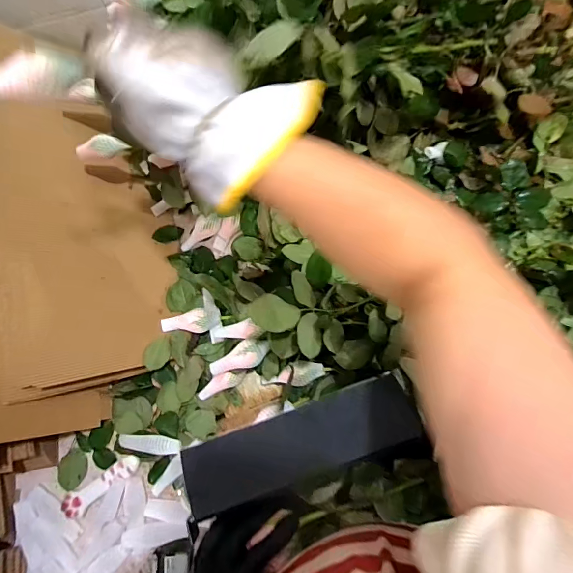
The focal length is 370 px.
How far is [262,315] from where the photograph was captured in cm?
40.4

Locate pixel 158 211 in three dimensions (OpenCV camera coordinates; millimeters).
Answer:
(-206, -121, 593)

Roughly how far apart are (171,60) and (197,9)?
0.33 meters

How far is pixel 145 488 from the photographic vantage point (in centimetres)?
50.3

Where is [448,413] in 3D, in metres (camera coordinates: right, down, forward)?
(0.088, 0.069, 0.199)

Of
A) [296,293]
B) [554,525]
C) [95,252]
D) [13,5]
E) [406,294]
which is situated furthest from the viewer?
[13,5]

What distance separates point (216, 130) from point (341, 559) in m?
0.32

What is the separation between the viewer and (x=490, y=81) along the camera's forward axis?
530 millimetres

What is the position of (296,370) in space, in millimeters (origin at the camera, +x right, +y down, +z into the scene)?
(12, 109, 475)

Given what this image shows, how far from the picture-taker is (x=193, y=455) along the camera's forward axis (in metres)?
0.33

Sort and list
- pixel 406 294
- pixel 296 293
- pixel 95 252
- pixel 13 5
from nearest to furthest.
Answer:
pixel 406 294 < pixel 296 293 < pixel 95 252 < pixel 13 5

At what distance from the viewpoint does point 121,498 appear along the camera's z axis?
0.49m

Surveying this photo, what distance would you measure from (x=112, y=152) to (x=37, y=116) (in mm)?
176

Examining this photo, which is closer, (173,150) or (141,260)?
(173,150)

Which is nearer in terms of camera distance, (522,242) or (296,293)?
(296,293)

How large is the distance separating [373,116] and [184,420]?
50.8 cm

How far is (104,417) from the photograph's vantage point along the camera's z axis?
0.52 metres

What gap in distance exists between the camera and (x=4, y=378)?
1.403 ft

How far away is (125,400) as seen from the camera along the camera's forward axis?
20.90 inches

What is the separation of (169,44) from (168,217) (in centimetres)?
36.8

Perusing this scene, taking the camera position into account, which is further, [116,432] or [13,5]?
[13,5]

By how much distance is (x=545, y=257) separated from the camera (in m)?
0.51

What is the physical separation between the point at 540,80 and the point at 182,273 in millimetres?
685
